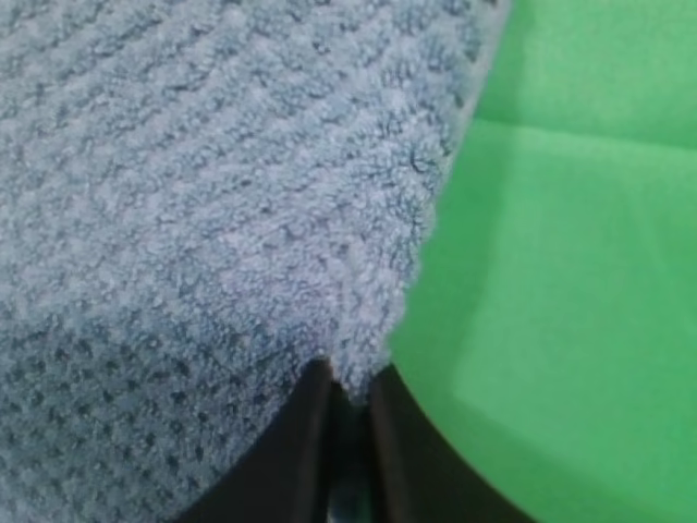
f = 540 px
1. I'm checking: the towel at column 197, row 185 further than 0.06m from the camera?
Yes.
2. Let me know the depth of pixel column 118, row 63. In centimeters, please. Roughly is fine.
12cm.
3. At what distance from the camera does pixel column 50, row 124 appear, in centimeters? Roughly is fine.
12cm.
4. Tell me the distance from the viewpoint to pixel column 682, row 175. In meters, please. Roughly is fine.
0.11m.
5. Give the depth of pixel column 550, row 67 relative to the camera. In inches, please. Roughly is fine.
4in.
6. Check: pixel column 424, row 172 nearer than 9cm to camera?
No.
